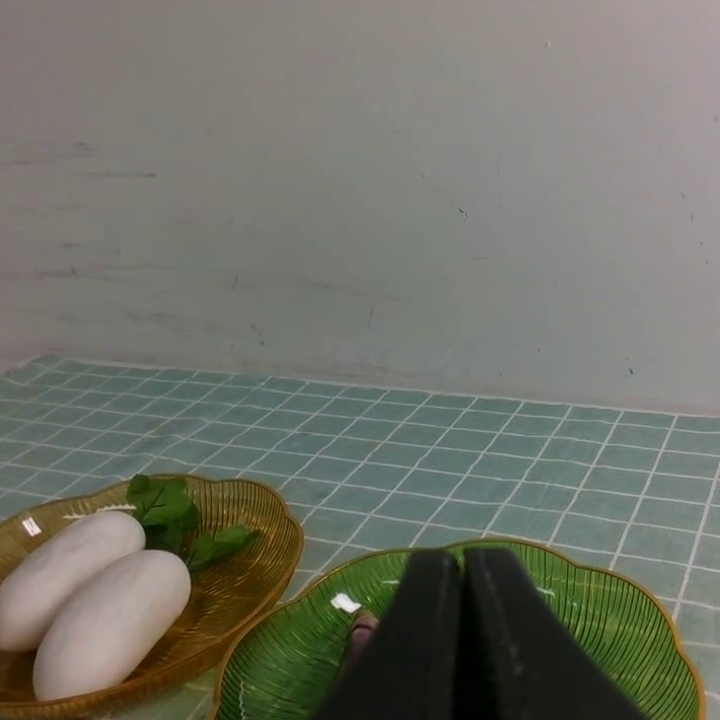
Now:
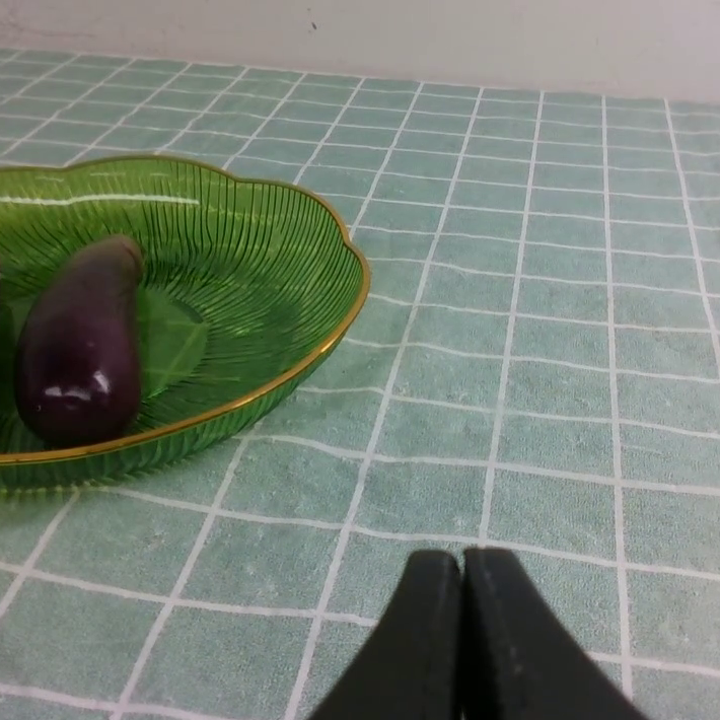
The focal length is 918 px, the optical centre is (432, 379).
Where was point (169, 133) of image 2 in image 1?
[510, 484]
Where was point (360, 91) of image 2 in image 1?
[674, 432]
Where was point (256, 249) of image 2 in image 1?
[591, 637]
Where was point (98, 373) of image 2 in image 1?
out of view
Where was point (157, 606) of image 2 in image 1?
out of view
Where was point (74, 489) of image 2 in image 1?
out of view
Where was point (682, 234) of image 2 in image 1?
out of view
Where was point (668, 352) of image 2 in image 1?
out of view
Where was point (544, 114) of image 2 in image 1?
out of view
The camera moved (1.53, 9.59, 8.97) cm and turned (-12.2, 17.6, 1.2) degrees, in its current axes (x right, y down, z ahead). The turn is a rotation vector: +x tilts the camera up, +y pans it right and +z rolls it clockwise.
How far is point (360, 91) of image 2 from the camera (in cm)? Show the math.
In image 1: (674, 432)
Lens distortion: small
With the camera's turn undone = (674, 432) rotated by (12.2, -17.6, -1.2) degrees = (386, 233)
Shift in y = 233 - 91 = 142 px
Pixels from centre = 233 - 379 = -146 px
Depth = (focal length * move down - pixels from centre * move ahead) / shift = (918 * 9.59 - (-146) * 8.97) / 142 = (8803.62 - (-1309.62)) / 142 = 10113.24 / 142 = 71.2 cm
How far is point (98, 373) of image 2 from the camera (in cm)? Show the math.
In image 1: out of view, so can't triangulate
Depth by eye ≈ 33.4 cm
